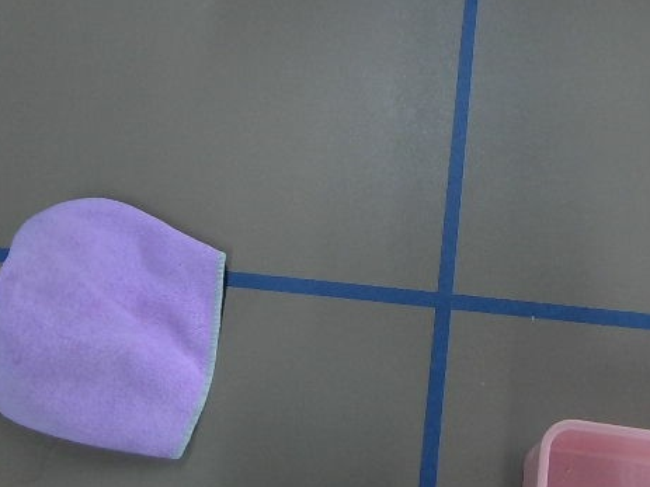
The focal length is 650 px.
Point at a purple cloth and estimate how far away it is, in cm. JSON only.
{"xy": [103, 313], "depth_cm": 38.6}
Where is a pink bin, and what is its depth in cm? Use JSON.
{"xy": [605, 486], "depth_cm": 37.5}
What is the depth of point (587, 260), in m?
0.42
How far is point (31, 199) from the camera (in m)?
0.45
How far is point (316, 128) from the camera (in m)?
0.46
